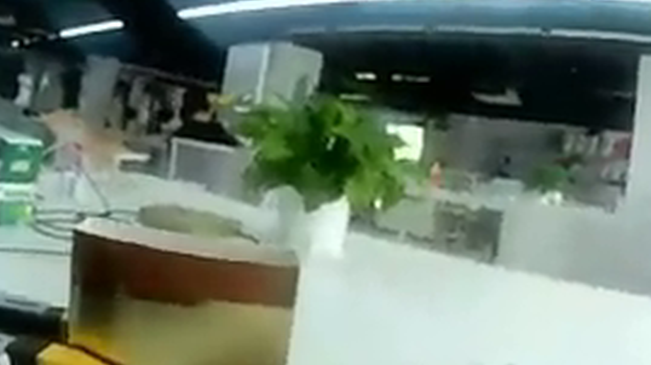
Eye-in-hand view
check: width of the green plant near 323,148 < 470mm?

yes

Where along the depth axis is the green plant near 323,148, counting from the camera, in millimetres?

approx. 923mm

